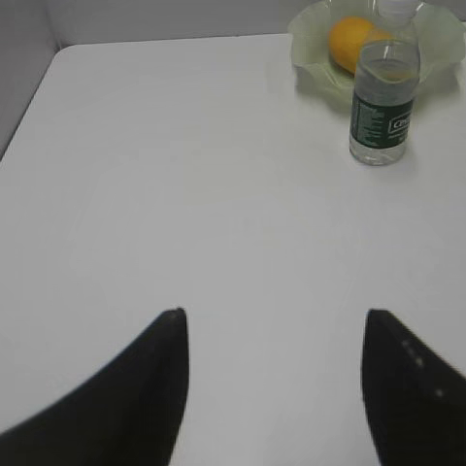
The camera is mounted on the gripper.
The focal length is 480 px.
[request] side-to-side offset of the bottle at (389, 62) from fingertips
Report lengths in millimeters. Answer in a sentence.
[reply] The TCP must translate sideways to align with the bottle at (389, 62), by 107 millimeters to the right.
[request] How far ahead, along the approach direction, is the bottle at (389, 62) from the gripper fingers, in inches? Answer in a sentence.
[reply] For the fingertips to be even with the bottle at (389, 62), the arm must advance 13.5 inches.
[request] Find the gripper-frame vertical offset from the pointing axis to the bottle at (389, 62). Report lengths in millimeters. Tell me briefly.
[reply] Move the gripper 48 millimeters up.
